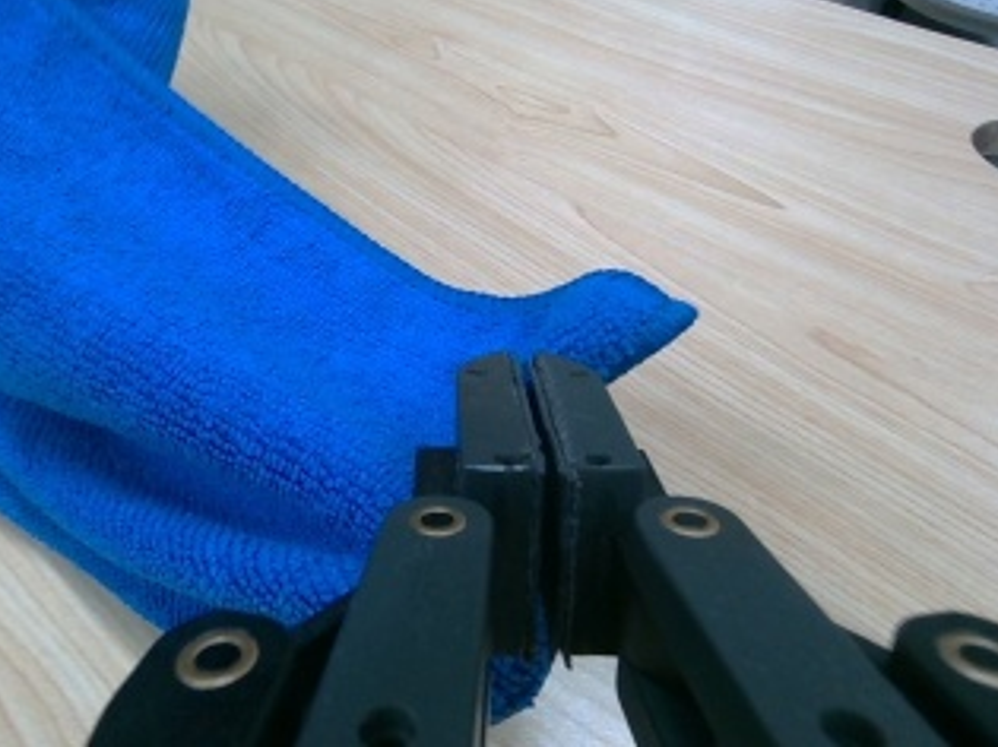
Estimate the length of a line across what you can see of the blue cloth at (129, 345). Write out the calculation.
Actual size ≈ 10.5 cm
Endpoints: (19, 522), (252, 151)
Apparent size = √((252 − 19)² + (522 − 151)²) = 438 px
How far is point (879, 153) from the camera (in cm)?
27.4
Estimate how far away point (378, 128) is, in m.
0.285
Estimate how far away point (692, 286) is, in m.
0.224
